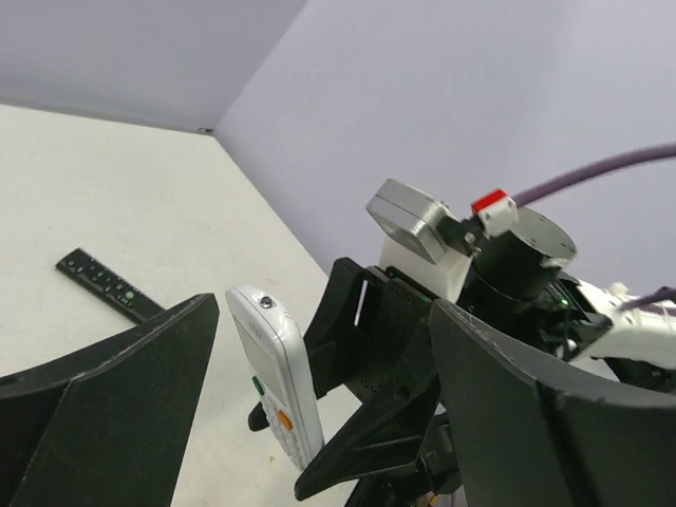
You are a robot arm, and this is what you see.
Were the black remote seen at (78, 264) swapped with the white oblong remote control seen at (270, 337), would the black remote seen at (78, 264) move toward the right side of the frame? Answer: yes
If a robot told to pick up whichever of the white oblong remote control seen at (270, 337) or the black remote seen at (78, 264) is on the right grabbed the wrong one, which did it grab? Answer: the black remote
